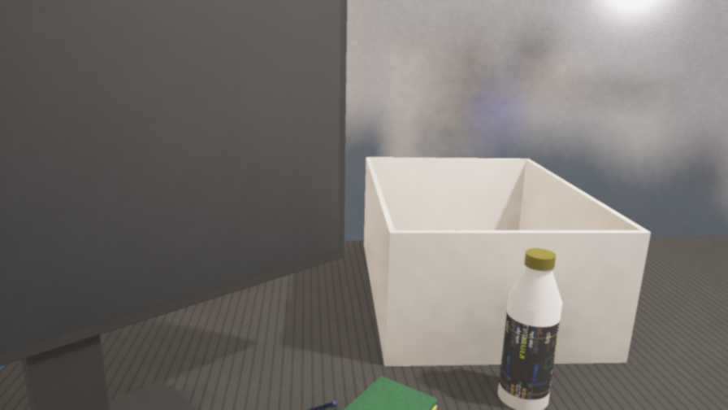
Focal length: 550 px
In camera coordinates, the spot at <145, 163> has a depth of 44.7 centimeters.
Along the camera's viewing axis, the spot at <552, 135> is 281.0 centimeters out.
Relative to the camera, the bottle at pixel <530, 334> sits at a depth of 55.6 centimeters.
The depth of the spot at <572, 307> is 64.9 centimeters.
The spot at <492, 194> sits 101.7 centimeters from the camera.
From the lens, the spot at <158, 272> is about 47.7 centimeters away.
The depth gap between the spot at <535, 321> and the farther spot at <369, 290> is 30.1 centimeters.
